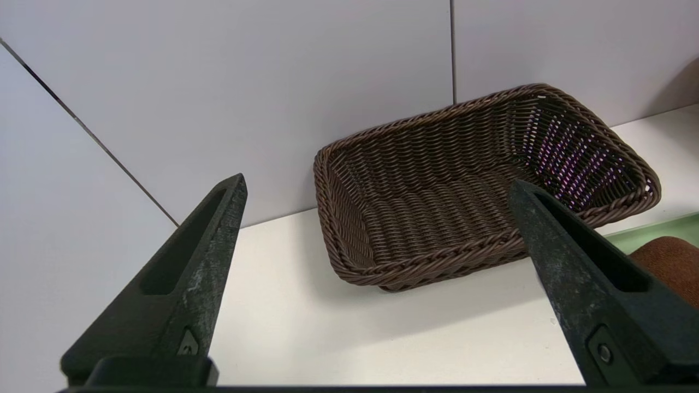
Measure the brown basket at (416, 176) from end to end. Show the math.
Actual span ≈ 29.8 cm
Edge pixels: (321, 229), (624, 143)
Apparent span = sqrt((624 - 321)^2 + (229 - 143)^2) = 315 px
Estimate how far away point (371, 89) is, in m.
0.39
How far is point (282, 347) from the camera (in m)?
0.38
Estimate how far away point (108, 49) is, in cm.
32.8
